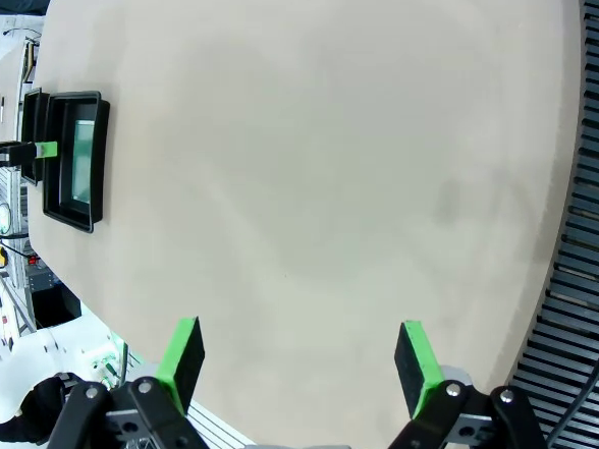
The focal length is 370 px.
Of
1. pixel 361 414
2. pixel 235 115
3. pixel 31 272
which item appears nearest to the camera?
pixel 361 414

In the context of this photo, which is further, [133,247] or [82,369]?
[82,369]

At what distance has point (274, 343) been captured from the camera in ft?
1.018

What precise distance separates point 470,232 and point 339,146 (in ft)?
0.354

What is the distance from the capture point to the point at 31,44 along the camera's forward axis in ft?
3.754

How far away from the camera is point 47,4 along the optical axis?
1965 millimetres

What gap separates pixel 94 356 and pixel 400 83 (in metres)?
0.838

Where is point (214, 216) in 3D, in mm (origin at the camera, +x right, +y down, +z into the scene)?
(-79, -8, 332)

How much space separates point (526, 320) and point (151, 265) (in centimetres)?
38.0

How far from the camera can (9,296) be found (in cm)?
145.2

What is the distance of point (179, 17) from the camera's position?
0.332 m

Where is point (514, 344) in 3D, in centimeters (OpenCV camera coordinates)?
(14.1, 7.8, 20.1)

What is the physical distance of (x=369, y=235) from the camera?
251 mm

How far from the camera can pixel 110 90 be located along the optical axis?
420 mm

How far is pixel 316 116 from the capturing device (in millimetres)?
262

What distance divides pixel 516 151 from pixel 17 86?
5.868 feet

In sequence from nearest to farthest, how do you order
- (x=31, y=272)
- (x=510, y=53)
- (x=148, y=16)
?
(x=510, y=53)
(x=148, y=16)
(x=31, y=272)

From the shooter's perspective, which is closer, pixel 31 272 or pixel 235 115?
pixel 235 115

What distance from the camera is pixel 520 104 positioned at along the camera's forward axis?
0.184 m

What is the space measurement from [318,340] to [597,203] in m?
0.225

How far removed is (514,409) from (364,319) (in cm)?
18.6

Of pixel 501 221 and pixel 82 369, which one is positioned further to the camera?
pixel 82 369

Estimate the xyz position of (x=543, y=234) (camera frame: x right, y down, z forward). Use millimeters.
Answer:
(147, 6, 186)
